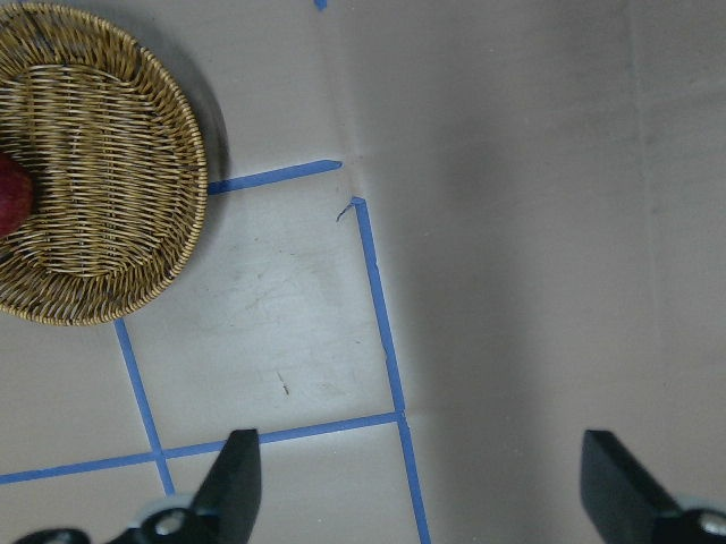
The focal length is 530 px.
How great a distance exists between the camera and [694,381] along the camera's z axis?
486 millimetres

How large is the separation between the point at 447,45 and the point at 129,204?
0.975ft

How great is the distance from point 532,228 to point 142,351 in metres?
0.372

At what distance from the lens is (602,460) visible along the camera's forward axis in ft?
0.409

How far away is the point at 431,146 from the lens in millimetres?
442

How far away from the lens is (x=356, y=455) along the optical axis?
51.2 cm

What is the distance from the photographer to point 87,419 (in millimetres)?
511

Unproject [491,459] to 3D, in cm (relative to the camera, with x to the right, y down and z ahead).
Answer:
(11.4, 18.1, 50.9)

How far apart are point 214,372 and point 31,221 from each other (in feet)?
0.679

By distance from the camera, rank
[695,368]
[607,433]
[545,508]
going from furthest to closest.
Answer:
[545,508]
[695,368]
[607,433]

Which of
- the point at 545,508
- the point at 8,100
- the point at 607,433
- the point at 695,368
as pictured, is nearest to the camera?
the point at 607,433

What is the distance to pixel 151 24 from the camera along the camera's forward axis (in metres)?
0.425

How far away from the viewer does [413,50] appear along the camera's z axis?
424 mm

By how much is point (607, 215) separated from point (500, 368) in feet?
0.538

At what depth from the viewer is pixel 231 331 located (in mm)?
486

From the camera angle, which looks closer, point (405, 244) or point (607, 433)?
point (607, 433)

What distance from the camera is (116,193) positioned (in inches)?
17.85

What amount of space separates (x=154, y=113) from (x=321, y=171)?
0.145 metres

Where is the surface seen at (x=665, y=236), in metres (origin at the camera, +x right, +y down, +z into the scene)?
(0.252, -0.030, 0.455)

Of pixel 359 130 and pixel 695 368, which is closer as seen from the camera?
pixel 359 130

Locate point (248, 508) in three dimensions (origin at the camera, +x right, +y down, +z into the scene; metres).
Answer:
(-0.028, 0.054, 0.120)

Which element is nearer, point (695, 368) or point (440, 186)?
point (440, 186)

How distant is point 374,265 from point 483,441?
200mm
